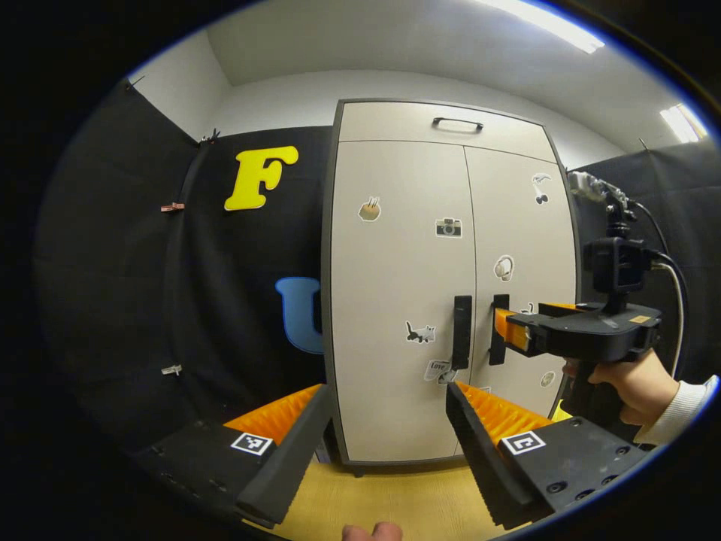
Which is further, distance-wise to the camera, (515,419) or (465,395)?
(465,395)

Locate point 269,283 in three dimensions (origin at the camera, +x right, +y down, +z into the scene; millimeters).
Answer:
(-327, 50, 819)

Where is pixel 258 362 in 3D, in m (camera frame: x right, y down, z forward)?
(-0.405, 0.395, 0.810)

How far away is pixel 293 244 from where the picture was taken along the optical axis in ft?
2.701

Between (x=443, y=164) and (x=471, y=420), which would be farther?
(x=443, y=164)

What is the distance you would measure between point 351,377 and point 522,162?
0.623 m

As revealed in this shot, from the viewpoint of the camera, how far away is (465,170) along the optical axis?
401 millimetres

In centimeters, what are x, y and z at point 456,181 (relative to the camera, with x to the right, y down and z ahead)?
(17.8, -19.3, 40.2)

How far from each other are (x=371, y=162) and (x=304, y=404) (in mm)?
443

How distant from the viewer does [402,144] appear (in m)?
0.415

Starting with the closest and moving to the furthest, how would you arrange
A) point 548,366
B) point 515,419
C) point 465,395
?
point 515,419
point 465,395
point 548,366

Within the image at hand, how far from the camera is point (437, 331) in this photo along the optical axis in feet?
1.303

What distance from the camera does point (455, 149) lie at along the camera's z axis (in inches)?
15.97

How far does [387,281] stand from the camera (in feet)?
1.334

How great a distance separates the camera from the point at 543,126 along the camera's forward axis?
1.281 ft

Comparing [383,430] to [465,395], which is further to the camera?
[383,430]

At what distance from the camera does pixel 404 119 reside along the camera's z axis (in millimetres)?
417

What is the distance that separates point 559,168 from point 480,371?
56.3 cm

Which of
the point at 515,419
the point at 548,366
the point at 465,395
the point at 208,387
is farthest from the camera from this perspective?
the point at 208,387

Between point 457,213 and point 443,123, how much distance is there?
0.247 metres

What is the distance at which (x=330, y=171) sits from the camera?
0.422m

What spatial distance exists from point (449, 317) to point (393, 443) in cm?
35.9

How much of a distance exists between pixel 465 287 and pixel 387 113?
44.5 cm
